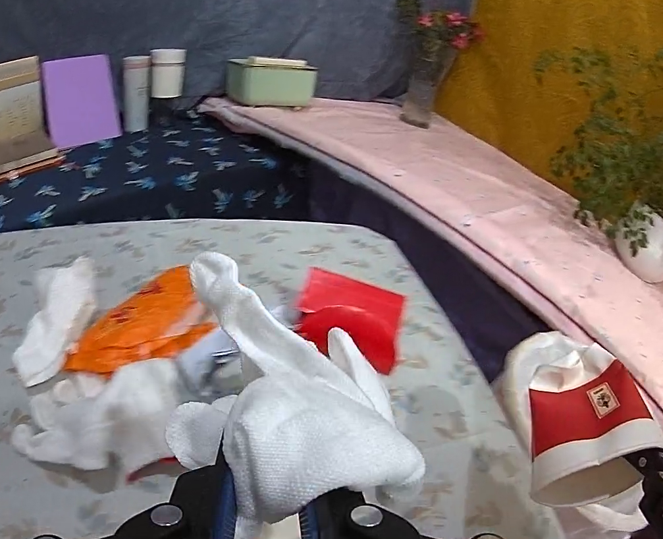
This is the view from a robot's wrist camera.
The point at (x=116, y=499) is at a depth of one hundred ninety-five millimetres.
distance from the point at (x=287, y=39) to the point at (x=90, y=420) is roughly one thousand ninety-one millimetres
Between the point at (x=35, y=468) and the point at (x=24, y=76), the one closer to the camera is the point at (x=35, y=468).
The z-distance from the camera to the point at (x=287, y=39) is nine hundred ninety-eight millimetres.
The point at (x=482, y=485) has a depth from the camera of two hundred sixty-two millimetres.
